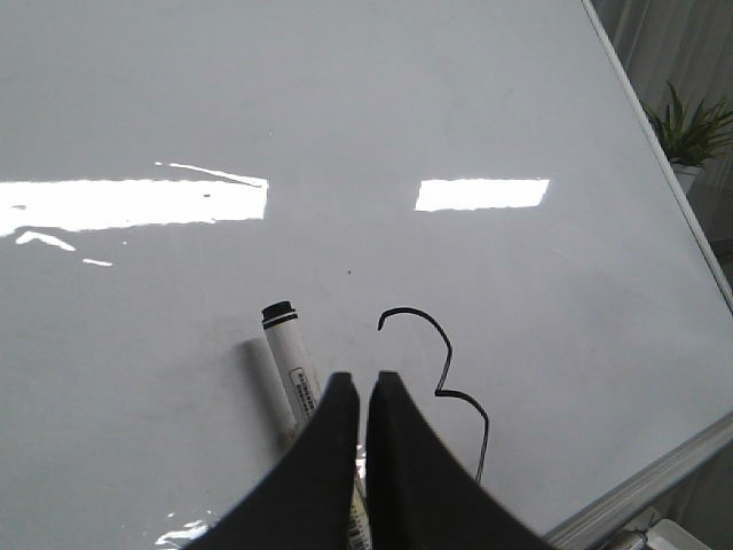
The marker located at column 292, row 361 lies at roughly 23.5 centimeters from the camera.
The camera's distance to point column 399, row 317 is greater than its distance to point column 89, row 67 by 5.5 centimeters.
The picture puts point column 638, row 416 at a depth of 41.3 centimeters.
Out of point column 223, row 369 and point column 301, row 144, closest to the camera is point column 223, row 369.
